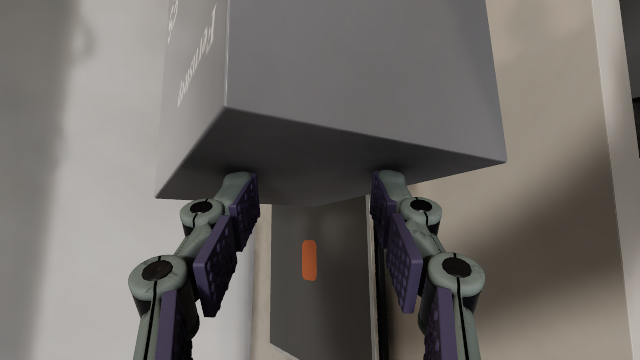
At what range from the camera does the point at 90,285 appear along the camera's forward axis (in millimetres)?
607

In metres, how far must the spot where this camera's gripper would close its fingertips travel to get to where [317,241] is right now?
0.371

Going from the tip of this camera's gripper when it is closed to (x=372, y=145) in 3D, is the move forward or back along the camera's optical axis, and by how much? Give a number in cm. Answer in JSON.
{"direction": "back", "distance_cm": 2.7}

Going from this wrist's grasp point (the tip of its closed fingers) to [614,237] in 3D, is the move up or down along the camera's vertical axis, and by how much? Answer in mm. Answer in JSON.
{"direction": "down", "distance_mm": 26}

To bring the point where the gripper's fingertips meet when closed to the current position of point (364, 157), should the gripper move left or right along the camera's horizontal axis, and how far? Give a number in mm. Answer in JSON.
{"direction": "right", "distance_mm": 21}

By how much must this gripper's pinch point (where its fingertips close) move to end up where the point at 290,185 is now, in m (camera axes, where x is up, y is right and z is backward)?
(0.010, -0.012, -0.041)

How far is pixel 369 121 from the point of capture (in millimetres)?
104

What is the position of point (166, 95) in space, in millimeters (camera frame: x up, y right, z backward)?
(50, -91, -199)

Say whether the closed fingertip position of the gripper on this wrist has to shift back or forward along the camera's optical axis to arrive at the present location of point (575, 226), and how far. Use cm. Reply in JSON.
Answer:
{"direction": "forward", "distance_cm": 11.2}

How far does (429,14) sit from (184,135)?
0.105 metres

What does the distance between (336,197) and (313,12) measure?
0.141 m

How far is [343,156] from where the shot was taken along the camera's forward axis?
12.6 cm

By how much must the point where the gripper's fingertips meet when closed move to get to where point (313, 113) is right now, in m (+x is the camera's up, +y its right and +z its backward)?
(0.032, 0.002, 0.046)

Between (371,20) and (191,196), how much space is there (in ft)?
0.494

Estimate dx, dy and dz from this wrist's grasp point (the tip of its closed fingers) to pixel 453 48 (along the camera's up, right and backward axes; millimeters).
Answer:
(66, 57, 4)

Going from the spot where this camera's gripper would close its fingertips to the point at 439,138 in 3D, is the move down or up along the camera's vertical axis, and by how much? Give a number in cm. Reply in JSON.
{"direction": "up", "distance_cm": 2.8}

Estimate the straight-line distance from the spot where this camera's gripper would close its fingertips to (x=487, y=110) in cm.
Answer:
8.5

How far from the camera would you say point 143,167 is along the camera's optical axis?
0.676 m

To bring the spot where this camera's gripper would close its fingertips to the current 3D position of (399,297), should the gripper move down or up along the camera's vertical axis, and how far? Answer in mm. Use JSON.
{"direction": "down", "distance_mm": 24}

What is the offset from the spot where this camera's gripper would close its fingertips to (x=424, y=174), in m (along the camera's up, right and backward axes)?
(0.016, 0.054, -0.021)
